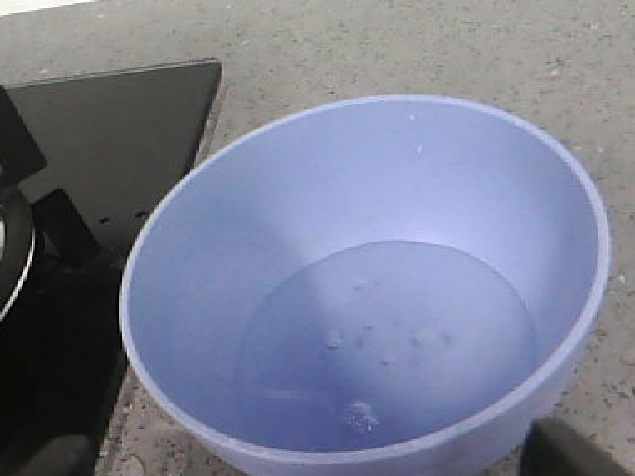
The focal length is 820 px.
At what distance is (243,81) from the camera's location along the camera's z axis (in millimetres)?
466

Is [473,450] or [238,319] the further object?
[238,319]

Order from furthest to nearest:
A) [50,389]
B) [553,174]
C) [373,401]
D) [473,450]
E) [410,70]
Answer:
[410,70] > [50,389] > [373,401] > [553,174] > [473,450]

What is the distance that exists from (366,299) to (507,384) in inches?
2.57

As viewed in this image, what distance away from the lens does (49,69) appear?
1.713 ft

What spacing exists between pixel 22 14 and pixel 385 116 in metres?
0.39

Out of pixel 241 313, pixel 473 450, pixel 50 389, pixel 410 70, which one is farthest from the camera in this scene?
pixel 410 70

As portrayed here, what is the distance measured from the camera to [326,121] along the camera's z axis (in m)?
0.30

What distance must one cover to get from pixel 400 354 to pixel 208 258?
0.256 feet

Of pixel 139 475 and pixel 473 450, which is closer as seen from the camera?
pixel 473 450

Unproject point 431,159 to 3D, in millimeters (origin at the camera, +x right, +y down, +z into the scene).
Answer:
(42, -29, 303)

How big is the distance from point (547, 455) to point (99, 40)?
19.31 inches

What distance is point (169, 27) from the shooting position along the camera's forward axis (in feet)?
1.73

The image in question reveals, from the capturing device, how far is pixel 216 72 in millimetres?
471

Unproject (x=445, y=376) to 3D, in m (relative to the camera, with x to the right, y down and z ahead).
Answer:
(0.044, 0.048, 0.283)

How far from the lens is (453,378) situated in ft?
0.92

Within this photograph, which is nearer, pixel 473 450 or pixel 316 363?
pixel 473 450

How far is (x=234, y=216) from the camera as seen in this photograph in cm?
30.4

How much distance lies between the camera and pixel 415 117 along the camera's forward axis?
29.7cm

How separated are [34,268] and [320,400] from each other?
0.555 feet

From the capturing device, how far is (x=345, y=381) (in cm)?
29.1

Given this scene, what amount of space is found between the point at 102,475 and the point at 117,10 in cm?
36.0

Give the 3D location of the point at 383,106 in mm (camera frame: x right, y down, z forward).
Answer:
(24, -48, 299)
